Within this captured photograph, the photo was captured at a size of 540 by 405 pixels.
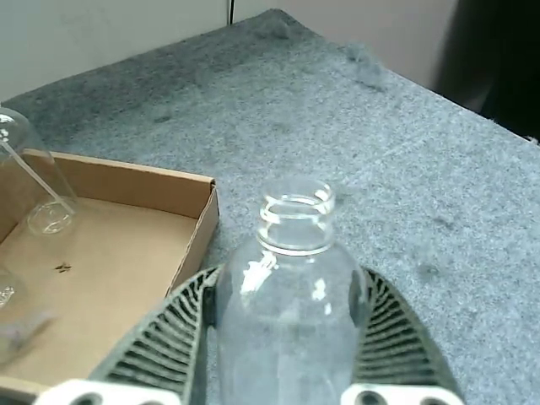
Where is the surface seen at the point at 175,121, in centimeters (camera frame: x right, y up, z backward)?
(-10.7, 8.3, -38.7)

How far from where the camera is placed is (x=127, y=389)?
0.242ft

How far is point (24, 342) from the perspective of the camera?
23.5cm

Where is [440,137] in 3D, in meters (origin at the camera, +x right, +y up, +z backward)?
(0.160, 0.066, -0.381)

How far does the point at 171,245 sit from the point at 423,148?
251 millimetres

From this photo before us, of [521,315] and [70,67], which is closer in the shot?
[521,315]

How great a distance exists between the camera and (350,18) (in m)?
0.651

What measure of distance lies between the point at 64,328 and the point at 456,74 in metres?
1.066

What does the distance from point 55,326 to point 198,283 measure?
183 mm

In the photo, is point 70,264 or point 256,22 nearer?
point 70,264

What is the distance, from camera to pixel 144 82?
431mm

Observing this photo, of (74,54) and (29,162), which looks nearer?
(29,162)

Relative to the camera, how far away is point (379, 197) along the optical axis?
12.79 inches

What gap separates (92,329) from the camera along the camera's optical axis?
0.243 metres

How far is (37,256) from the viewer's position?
0.278 m

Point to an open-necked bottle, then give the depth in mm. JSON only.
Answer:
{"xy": [291, 326], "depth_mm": 105}

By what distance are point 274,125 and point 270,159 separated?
5.3 cm

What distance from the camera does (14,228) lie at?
0.293 m
